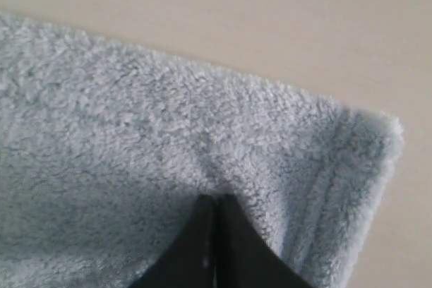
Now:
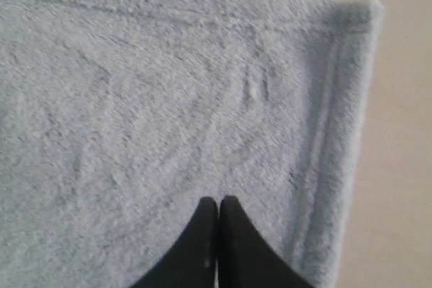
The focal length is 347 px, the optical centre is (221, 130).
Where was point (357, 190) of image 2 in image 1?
out of view
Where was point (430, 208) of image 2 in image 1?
out of view
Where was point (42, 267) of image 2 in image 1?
out of view
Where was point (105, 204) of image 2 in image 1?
out of view
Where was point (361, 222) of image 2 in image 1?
out of view
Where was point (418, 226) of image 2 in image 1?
out of view
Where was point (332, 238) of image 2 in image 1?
out of view
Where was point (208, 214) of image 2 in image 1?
on the gripper
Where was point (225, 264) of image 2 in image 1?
on the gripper
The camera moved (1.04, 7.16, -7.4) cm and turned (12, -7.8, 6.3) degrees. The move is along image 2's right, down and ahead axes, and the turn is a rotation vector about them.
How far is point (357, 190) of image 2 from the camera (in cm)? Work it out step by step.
Match in image 1: out of view, so can't triangulate
Estimated depth ≈ 17.9 cm
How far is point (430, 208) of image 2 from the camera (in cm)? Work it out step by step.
Match in image 1: out of view, so can't triangulate
Estimated depth ≈ 17.8 cm
